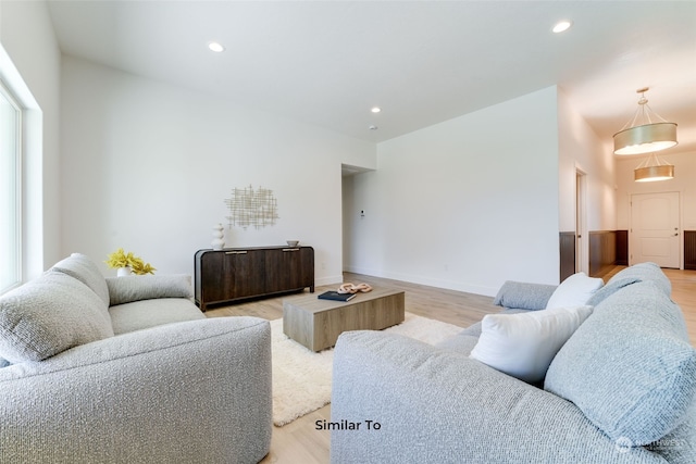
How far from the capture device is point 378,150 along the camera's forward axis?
6141 mm

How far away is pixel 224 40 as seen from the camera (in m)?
2.76

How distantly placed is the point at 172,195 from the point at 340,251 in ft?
9.61

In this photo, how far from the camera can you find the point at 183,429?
1002 millimetres

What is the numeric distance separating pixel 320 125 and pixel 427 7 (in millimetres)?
3013

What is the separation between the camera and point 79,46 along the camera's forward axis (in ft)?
9.51

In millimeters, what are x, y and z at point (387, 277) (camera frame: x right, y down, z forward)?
(827, 952, 5934)

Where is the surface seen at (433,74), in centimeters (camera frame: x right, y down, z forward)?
(102, -188, 340)

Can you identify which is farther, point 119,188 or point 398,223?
point 398,223

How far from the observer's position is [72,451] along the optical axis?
818mm

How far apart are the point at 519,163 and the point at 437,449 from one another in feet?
13.9

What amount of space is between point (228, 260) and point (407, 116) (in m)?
3.56

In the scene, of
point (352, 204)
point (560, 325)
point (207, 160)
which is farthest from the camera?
point (352, 204)

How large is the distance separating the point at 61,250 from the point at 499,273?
215 inches

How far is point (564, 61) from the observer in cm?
314

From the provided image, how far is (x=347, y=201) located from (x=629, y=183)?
7404 millimetres

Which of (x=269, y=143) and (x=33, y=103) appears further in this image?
(x=269, y=143)

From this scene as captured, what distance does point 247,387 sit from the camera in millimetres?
1153

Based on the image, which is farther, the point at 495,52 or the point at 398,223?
the point at 398,223

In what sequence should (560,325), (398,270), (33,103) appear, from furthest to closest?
(398,270) > (33,103) > (560,325)

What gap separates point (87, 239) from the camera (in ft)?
10.5

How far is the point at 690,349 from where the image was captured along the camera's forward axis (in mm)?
525

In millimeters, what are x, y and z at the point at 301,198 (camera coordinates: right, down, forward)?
(-800, -583, 4926)
